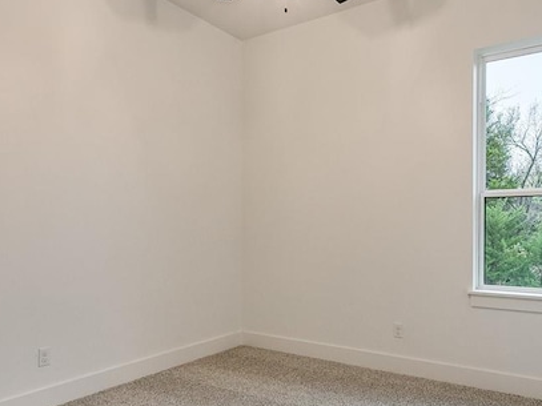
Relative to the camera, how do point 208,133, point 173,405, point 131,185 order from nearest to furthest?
point 173,405
point 131,185
point 208,133

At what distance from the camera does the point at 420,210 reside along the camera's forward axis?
10.4 ft

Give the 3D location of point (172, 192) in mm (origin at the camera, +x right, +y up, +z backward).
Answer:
(-777, 74, -3611)

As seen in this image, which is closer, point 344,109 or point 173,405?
point 173,405

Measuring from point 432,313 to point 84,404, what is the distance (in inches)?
94.8

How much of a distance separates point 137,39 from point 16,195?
4.77 feet

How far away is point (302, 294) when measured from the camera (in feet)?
12.4

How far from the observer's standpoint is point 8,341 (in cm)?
258

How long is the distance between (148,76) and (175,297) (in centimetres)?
171

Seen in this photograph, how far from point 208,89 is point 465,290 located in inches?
106

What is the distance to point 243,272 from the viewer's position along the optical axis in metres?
4.19

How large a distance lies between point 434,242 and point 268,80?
6.96ft

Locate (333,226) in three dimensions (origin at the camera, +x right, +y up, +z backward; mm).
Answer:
(531, -206, -3634)

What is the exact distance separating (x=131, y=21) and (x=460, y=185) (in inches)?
104

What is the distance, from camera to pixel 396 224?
3.29 metres

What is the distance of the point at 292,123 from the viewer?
12.9 feet

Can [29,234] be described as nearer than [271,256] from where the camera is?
Yes

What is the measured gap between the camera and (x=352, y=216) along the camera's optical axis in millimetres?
3531

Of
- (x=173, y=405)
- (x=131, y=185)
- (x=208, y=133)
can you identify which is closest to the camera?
(x=173, y=405)

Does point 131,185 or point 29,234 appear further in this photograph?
point 131,185

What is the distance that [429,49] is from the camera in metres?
3.22

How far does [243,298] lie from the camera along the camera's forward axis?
4.18m

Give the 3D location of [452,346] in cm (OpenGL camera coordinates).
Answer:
(130, -103, -297)
